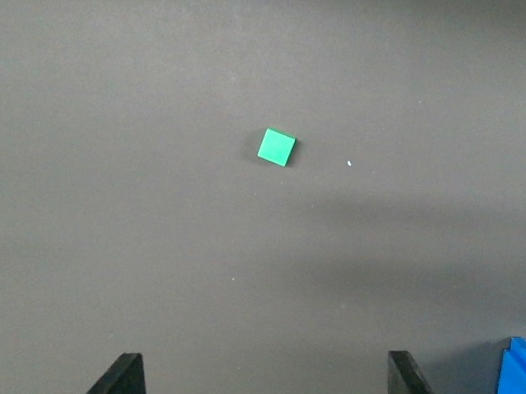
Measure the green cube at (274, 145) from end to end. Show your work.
Actual span: about 3.8 cm
Edge pixels: (261, 141), (291, 152)
Span in pixels = sqrt((291 - 261)^2 + (152 - 141)^2) = 32 px
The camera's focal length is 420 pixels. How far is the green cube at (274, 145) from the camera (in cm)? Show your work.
Depth = focal length * actual span / span in pixels = 420 * 3.8 / 32 = 49.9 cm
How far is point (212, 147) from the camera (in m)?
0.540
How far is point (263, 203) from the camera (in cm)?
55.8
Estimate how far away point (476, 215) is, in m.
0.554
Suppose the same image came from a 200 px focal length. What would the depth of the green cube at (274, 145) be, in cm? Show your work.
Depth = focal length * actual span / span in pixels = 200 * 3.8 / 32 = 23.8 cm
